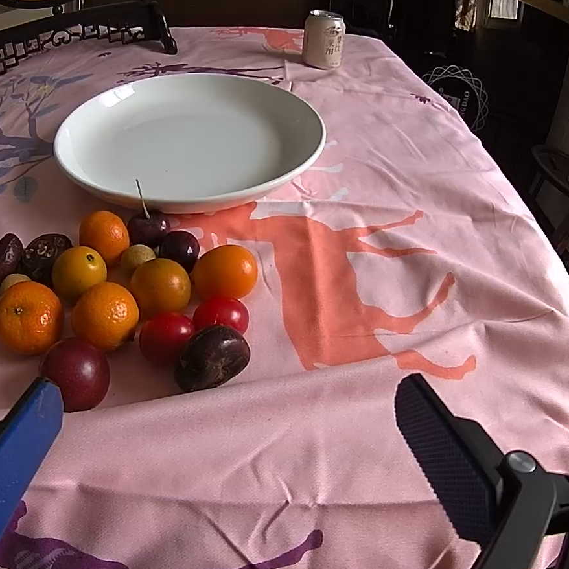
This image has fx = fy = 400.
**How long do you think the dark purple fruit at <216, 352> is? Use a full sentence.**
Physically, the dark purple fruit at <216, 352> is about 4.2 cm in length.

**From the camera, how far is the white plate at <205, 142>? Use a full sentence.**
By my estimate, the white plate at <205, 142> is 38.0 cm from the camera.

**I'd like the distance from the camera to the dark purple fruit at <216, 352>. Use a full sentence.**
Measured from the camera, the dark purple fruit at <216, 352> is 19.3 cm away.

